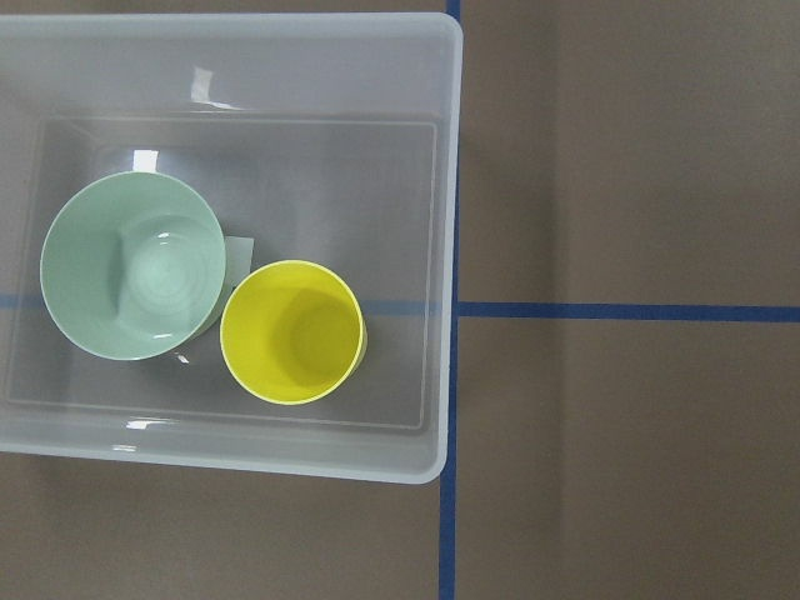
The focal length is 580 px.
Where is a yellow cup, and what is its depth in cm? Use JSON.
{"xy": [293, 331], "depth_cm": 37.8}
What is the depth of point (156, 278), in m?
0.398
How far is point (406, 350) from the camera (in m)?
0.378
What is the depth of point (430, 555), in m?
0.361
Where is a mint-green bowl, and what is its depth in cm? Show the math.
Pixel: (134, 249)
Edges: (133, 173), (133, 359)
Apparent size = 359 − 173 = 186 px
Physical size ≈ 11.7 cm
Distance = focal length × physical size / apparent size = 580 × 11.7 / 186 = 36.5 cm
